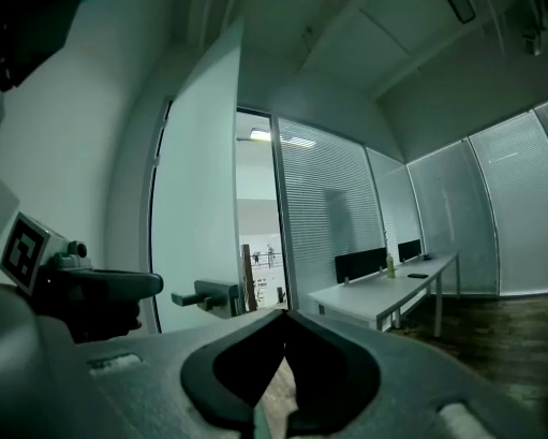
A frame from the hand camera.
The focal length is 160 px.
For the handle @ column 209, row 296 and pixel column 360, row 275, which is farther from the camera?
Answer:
pixel column 360, row 275
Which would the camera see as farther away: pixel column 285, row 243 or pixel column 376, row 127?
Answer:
pixel column 376, row 127
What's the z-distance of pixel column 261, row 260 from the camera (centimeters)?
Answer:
around 312 cm
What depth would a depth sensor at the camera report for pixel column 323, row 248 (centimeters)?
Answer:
around 130 cm
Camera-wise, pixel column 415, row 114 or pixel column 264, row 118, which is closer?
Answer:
pixel column 264, row 118
